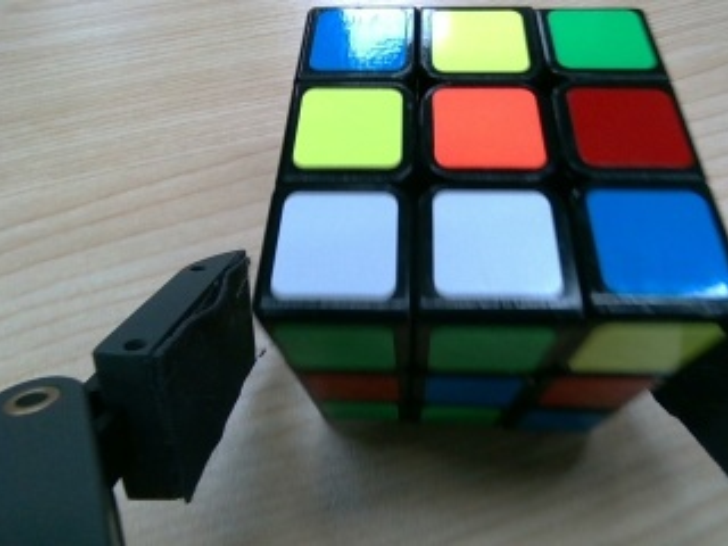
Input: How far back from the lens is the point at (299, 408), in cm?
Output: approximately 11 cm
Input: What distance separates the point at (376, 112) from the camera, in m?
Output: approximately 0.06 m
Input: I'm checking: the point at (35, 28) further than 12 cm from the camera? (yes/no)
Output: yes
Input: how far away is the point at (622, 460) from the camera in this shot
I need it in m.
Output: approximately 0.10 m
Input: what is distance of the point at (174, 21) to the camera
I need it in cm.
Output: approximately 18 cm
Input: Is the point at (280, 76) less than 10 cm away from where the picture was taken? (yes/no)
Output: no
